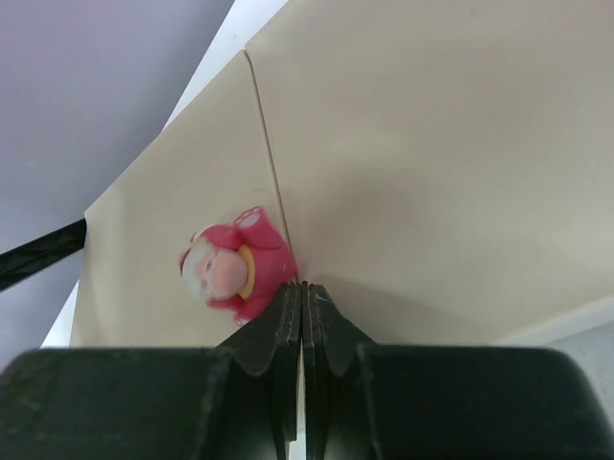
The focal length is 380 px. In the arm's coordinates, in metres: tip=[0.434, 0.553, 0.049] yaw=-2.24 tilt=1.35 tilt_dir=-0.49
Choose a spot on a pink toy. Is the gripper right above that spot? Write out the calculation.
Pink toy: at (235, 265)
Going straight down, the gripper lands at: (315, 282)
Offset right in the picture ≈ -0.016 m
Offset up in the picture ≈ 0.003 m
Picture right, in the arm's axes = (cos(yaw), sin(yaw)) = (cos(-2.24), sin(-2.24)) = (-0.620, -0.784)
Picture up, in the arm's axes = (-sin(yaw), cos(yaw)) = (0.784, -0.620)
Move = offset right · picture right + offset up · picture up = -0.016 · (-0.620, -0.784) + 0.003 · (0.784, -0.620) = (0.012, 0.011) m
New position = tip + move = (0.434, 0.553) + (0.012, 0.011) = (0.446, 0.564) m
Length of the move = √(0.012² + 0.011²) = 0.016 m
Lined up (within 0.02 m)? 0.016 < 0.02, so yes
